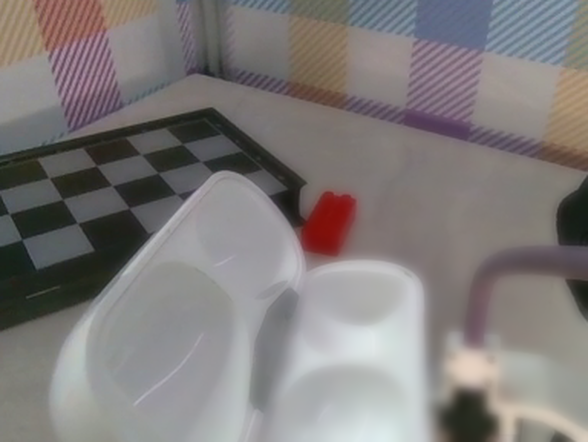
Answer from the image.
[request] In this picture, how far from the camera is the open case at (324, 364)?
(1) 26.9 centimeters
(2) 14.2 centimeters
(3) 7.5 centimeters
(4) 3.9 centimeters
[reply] 3
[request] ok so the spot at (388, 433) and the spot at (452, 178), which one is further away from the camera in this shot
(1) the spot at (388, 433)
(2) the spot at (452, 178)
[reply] 2
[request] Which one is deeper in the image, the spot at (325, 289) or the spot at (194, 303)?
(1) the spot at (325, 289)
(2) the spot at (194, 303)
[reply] 1
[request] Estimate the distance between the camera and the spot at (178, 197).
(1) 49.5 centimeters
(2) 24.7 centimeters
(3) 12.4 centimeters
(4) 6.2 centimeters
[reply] 1
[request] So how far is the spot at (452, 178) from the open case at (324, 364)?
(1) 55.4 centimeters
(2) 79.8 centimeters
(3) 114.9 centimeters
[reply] 1
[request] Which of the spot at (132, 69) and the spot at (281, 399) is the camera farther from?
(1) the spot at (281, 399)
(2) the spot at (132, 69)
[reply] 2
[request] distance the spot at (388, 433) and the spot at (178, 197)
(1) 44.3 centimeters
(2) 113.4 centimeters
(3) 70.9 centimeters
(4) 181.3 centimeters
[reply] 1
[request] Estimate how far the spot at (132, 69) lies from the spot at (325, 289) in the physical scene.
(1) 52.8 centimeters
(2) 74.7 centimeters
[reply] 2
